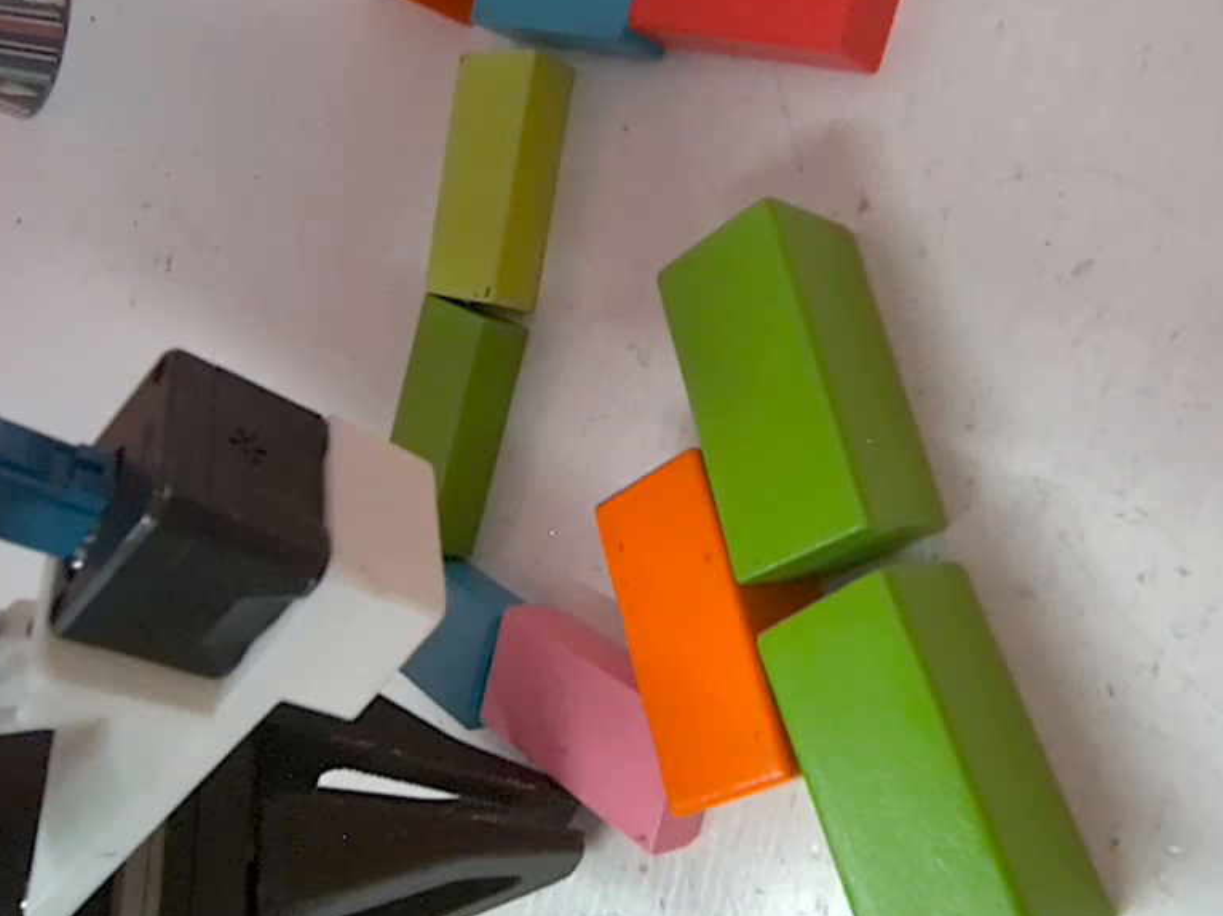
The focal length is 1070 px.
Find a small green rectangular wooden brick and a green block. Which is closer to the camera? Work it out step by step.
Small green rectangular wooden brick: at (514, 88), depth ~ 27.1 cm
Green block: at (961, 859), depth ~ 16.4 cm
Comparison: 16.4 < 27.1
Answer: green block
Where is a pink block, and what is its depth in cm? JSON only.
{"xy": [567, 712], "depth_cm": 24.3}
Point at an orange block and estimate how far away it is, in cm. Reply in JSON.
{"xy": [695, 619], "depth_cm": 20.4}
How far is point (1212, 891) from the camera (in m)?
0.17
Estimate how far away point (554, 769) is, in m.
0.25
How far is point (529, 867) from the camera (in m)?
0.23
